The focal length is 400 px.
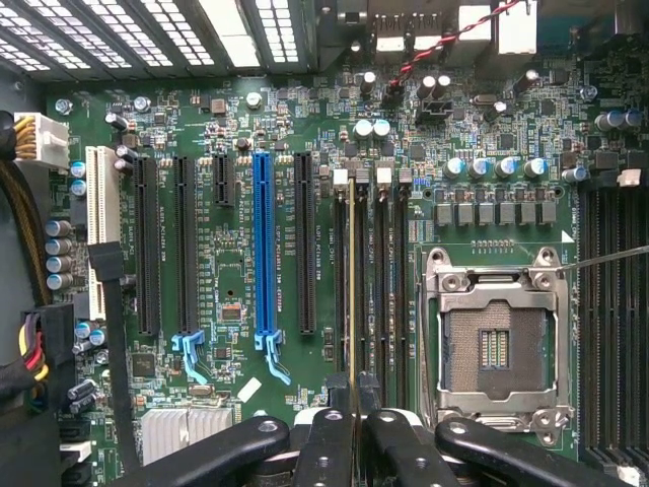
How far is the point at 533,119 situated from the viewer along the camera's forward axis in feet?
0.669

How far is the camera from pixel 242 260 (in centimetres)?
20.9

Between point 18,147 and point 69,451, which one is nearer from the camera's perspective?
point 18,147

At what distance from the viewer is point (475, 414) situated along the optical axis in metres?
0.203

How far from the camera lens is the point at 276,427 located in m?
0.100

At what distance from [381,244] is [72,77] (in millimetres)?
181

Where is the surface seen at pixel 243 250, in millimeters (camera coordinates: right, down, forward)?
(-42, 1, 209)

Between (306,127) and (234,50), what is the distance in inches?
1.94

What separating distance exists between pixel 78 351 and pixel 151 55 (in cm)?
14.9

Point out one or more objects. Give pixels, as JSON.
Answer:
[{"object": "ram", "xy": [353, 283]}]

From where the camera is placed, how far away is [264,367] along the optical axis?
20.9cm

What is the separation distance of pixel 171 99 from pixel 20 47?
0.211ft

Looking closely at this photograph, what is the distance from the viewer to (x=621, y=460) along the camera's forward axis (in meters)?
0.194

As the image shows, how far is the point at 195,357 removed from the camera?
199mm

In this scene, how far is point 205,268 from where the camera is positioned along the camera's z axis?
0.687 feet

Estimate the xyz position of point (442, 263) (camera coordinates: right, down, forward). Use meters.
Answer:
(0.061, 0.008, 0.205)
